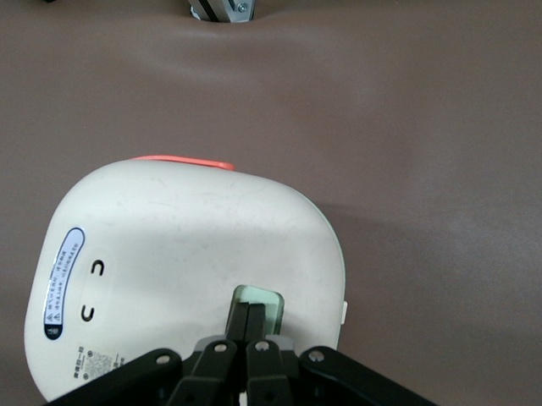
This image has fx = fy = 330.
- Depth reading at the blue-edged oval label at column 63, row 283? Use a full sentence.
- The camera sees the blue-edged oval label at column 63, row 283 at a depth of 0.179 metres.
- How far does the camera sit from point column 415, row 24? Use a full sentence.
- The estimated depth of point column 415, row 24 from the camera is 0.342 metres.
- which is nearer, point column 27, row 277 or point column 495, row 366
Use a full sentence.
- Looking at point column 27, row 277 and point column 495, row 366, what sits nearer the lens is point column 495, row 366.
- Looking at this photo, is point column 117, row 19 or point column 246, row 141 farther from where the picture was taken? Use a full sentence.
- Depth comparison of point column 117, row 19 and point column 246, row 141: the farther is point column 117, row 19.
